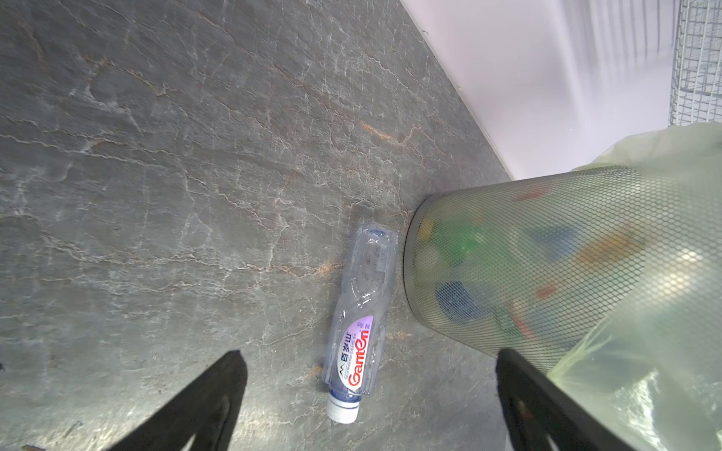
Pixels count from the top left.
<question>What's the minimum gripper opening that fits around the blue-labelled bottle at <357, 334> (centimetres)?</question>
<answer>5.5 centimetres</answer>
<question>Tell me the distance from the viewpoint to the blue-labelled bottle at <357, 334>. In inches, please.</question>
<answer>9.6 inches</answer>
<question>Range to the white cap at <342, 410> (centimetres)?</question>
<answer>24.2 centimetres</answer>
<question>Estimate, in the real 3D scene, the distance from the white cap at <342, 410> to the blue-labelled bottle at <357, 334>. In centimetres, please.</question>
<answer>6.9 centimetres</answer>
